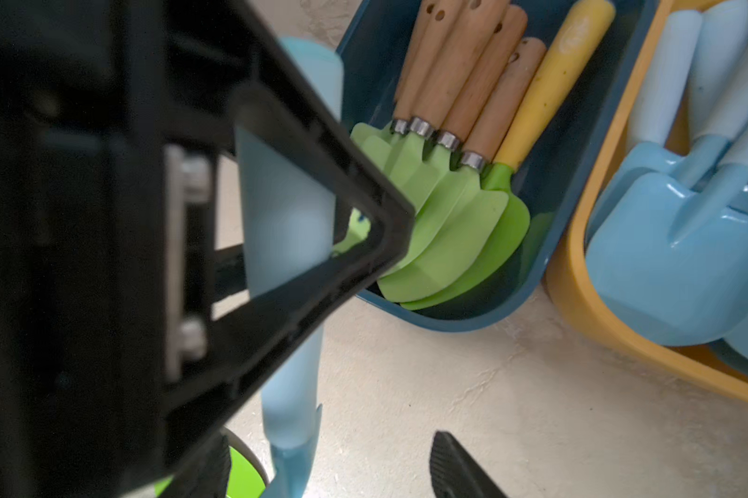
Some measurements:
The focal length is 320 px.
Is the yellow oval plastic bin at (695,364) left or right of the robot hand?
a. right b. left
a. right
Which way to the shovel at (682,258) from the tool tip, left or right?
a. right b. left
a. right
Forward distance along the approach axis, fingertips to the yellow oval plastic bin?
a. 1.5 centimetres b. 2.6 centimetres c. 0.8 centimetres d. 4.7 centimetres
d. 4.7 centimetres
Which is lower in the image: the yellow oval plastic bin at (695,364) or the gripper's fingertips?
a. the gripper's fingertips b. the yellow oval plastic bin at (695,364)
a. the gripper's fingertips
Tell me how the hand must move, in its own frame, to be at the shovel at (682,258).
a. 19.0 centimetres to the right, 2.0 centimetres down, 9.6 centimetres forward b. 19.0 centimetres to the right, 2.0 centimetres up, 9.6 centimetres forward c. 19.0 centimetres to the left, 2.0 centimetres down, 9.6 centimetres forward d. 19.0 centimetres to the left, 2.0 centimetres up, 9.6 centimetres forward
b. 19.0 centimetres to the right, 2.0 centimetres up, 9.6 centimetres forward
